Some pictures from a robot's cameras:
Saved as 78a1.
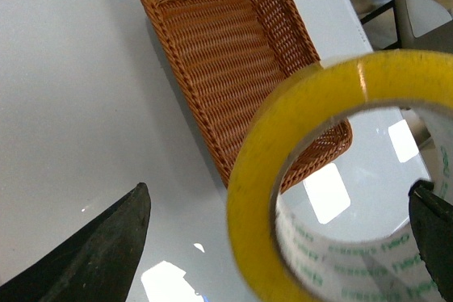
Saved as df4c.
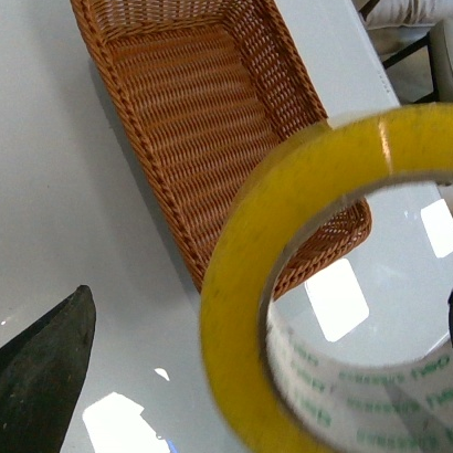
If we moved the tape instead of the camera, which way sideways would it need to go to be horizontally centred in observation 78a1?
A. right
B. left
B

